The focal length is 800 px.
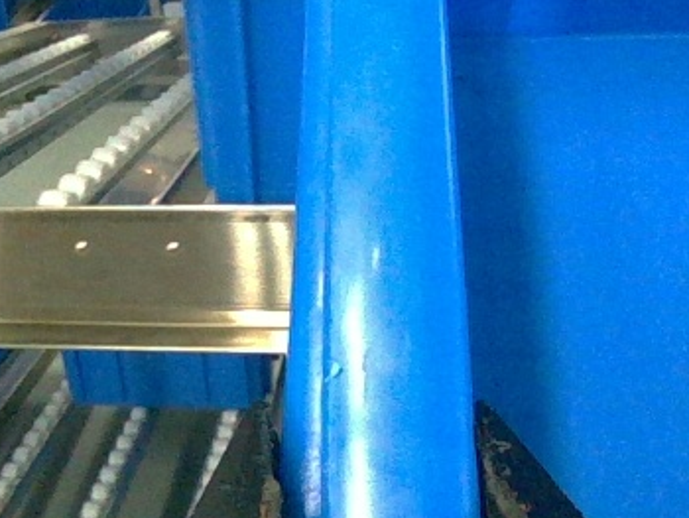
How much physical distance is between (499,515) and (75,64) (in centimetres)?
123.5

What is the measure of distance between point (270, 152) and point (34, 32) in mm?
969

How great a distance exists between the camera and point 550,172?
276mm

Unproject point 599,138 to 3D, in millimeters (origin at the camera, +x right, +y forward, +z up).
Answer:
(88, 282, 42)

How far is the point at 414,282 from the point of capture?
86mm

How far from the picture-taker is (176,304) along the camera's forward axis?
515mm

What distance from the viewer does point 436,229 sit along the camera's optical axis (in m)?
0.088

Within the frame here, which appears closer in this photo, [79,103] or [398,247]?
[398,247]

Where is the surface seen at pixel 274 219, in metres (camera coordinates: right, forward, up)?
(-0.044, 0.489, 0.024)

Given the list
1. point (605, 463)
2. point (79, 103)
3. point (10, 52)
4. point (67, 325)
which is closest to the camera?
point (605, 463)

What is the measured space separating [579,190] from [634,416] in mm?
78

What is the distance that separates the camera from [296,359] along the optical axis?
8.9 centimetres

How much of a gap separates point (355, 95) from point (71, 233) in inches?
17.81

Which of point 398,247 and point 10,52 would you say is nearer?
point 398,247

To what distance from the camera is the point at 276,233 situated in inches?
19.60

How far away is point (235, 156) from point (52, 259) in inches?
5.93

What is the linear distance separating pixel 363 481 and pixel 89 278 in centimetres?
47.3

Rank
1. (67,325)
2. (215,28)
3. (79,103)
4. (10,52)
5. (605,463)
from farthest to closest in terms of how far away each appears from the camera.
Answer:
(10,52)
(79,103)
(67,325)
(215,28)
(605,463)

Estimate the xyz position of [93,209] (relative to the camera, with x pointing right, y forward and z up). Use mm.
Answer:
(-161, 501, 32)

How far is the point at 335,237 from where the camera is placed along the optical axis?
8.9 centimetres

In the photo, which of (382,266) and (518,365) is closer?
(382,266)

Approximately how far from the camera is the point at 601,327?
25.3cm

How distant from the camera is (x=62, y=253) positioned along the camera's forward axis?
51.5 centimetres
